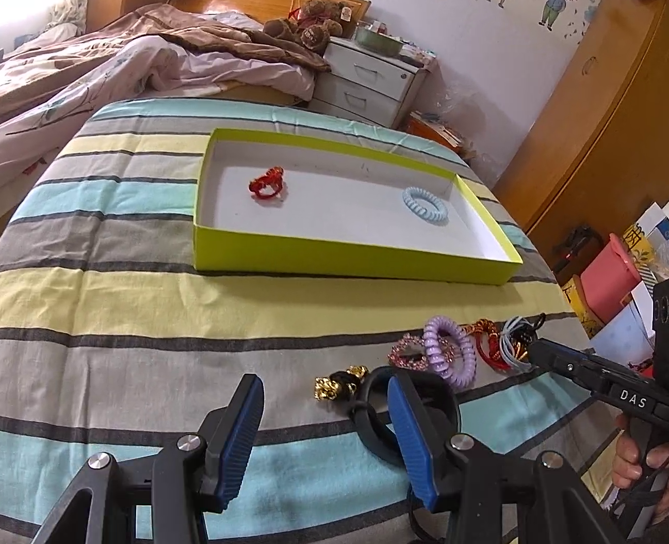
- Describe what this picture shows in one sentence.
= A gripper with blue-padded jaws is held over a striped cloth where hair ties lie in and in front of a shallow green-edged box, with a bed, drawers and a teddy bear in the background.
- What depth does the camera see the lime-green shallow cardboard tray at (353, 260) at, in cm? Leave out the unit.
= 20.7
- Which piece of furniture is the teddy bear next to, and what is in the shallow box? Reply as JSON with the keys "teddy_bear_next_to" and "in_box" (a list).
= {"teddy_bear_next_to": "white bedside drawers", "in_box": ["red band", "light blue coiled hair tie"]}
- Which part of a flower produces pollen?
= The anther, part of the stamen
